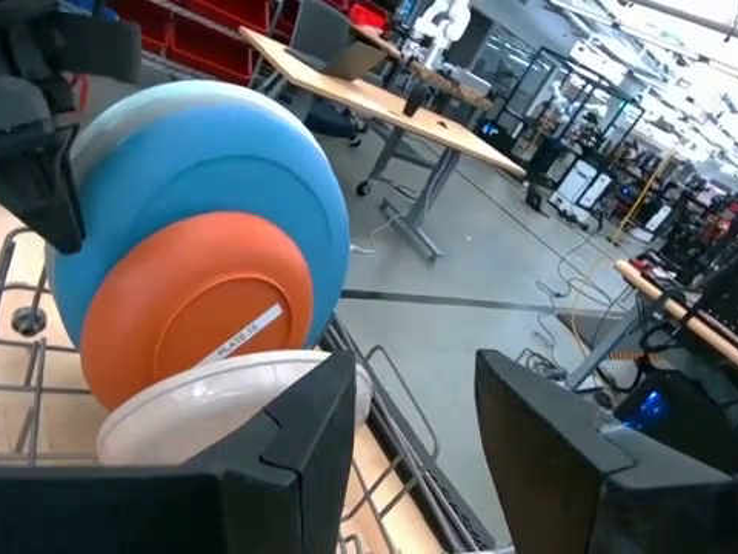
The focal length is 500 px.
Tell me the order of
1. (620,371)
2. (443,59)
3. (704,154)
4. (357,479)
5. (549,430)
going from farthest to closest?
(704,154)
(443,59)
(620,371)
(357,479)
(549,430)

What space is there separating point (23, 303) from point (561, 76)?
586.0 centimetres

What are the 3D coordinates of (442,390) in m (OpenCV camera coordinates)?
(0.321, 0.498, 2.186)

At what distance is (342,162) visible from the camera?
3.93 m

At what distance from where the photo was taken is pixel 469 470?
6.060 feet

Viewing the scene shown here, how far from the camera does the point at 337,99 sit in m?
2.33

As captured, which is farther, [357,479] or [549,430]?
[357,479]

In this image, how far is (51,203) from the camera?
28.9 cm

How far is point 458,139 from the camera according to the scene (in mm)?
3009

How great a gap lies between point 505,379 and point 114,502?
0.221ft

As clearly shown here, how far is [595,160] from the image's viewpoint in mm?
5410

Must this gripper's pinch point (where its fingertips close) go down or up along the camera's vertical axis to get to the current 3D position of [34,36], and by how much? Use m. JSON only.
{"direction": "up", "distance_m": 0.154}

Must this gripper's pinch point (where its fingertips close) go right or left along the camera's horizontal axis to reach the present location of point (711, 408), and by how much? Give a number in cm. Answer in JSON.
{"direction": "right", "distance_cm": 141.7}

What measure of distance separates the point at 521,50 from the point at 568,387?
399.0 centimetres

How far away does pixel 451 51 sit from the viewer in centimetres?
358.0

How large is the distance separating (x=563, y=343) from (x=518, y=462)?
3413mm

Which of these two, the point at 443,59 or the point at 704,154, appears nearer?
the point at 443,59

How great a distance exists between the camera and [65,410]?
1.350 ft

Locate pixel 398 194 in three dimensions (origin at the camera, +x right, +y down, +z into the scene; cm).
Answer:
(23.7, -65.0, 394.3)

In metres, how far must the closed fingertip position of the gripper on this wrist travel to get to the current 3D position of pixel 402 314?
2.46

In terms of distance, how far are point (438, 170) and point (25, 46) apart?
130.94 inches

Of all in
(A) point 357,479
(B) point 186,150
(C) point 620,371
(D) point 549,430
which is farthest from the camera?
(C) point 620,371

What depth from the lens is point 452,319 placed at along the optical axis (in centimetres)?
279.8

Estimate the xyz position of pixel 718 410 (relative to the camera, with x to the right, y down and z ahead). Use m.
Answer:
(1.449, 0.552, 2.041)

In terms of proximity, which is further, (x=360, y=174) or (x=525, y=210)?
(x=525, y=210)

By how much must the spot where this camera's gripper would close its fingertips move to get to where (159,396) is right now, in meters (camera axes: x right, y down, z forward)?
(-0.124, 0.046, 0.159)

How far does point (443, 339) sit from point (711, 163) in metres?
4.06
